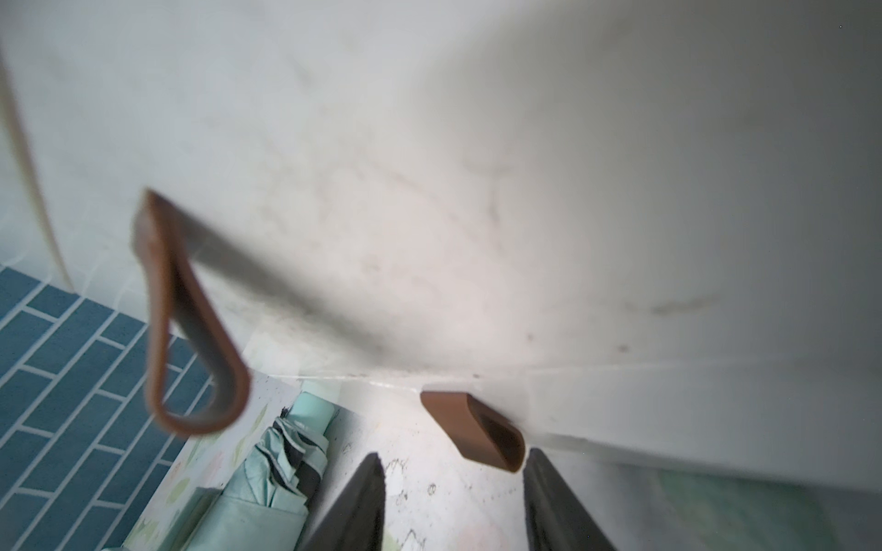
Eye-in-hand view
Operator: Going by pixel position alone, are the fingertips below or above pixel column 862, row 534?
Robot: The fingertips appear above pixel column 862, row 534 in the picture.
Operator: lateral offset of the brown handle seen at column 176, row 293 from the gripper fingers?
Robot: I'd say 46 millimetres to the left.
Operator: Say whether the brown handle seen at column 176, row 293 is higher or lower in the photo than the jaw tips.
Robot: In the photo, the brown handle seen at column 176, row 293 appears higher than the jaw tips.
